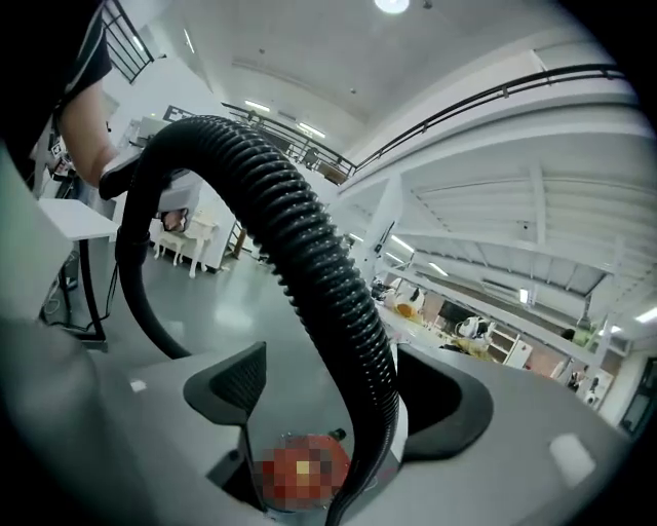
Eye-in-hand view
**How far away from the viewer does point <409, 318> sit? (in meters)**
1.522 m.

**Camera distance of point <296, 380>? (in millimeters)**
1077 mm.

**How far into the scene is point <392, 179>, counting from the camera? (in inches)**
72.5 in.

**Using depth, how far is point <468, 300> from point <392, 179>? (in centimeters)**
176.1 cm.

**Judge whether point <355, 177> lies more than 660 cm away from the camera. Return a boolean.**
False

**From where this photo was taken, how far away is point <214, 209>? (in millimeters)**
1928 mm.

